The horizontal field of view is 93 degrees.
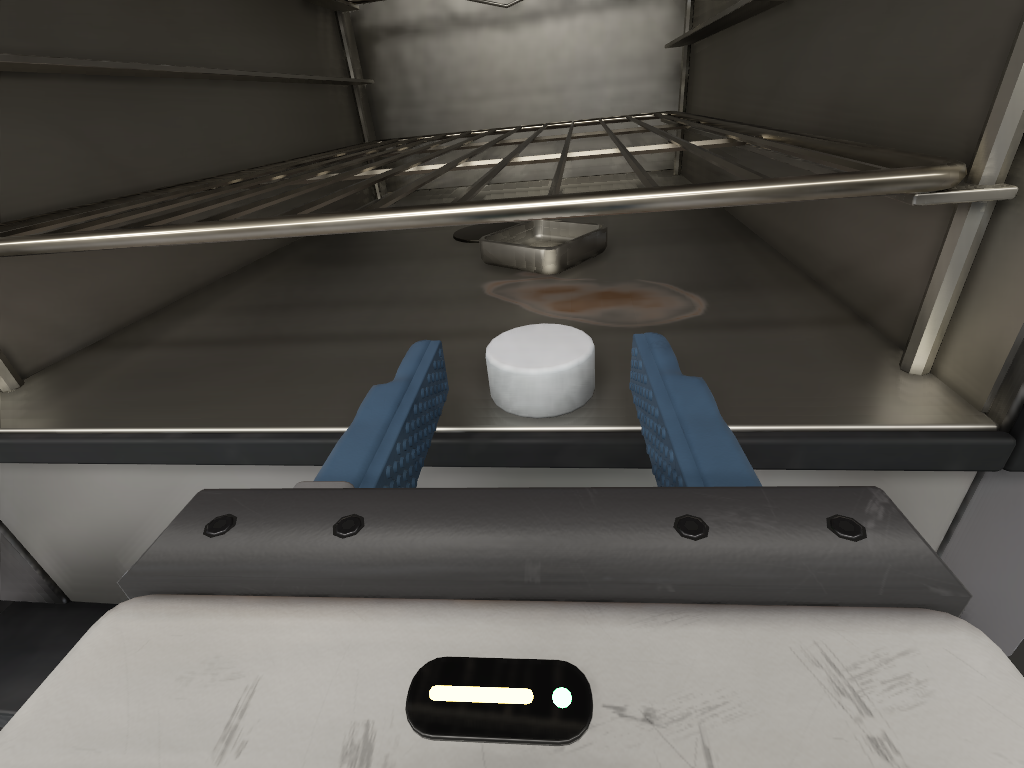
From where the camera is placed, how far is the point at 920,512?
180 millimetres

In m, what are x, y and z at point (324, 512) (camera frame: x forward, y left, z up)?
(0.076, 0.030, -0.020)

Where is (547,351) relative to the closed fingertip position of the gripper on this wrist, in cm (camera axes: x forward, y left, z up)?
(2.4, -0.5, 0.5)

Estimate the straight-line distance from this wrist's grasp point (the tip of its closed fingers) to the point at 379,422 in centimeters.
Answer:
6.3

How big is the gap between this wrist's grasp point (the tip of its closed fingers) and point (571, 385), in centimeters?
2.4

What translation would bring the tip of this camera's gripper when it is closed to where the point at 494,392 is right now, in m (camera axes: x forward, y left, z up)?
(0.029, 0.015, -0.011)

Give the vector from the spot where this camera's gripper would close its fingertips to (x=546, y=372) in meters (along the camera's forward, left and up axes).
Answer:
(0.012, -0.004, -0.003)

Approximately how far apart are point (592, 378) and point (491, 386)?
4.1cm

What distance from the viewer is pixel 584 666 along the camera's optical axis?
5.2cm

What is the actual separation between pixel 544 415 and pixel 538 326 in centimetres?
4.4

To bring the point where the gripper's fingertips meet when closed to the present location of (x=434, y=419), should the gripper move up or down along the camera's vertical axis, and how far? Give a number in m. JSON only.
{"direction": "down", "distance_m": 0.018}

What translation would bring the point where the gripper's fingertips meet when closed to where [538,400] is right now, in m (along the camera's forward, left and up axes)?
(0.018, -0.002, -0.013)

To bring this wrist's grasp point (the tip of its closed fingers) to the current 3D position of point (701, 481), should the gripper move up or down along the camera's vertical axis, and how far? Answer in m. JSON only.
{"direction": "down", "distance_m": 0.026}

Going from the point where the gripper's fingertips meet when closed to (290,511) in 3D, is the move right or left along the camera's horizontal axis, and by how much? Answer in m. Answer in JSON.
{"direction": "left", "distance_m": 0.044}

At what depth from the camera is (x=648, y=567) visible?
6.3 centimetres

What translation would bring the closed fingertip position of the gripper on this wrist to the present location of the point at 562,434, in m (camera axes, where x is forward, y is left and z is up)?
(0.015, -0.010, -0.026)

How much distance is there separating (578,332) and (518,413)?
0.04 meters

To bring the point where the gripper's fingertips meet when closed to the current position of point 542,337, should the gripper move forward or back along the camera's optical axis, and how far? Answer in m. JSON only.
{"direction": "forward", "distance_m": 0.035}

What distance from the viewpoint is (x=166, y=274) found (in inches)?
14.12

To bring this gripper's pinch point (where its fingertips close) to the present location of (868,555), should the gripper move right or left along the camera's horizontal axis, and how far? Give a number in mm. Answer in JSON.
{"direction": "right", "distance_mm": 38}
